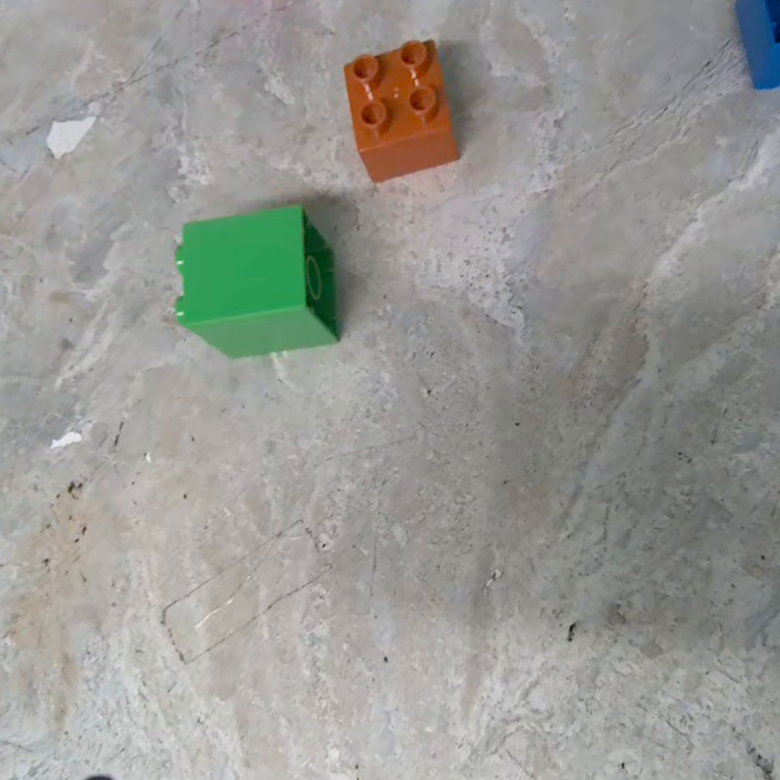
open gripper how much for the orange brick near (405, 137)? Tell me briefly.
Approximately 3.2 cm.
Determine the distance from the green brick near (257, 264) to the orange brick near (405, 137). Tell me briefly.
Around 6.5 cm, point to point.
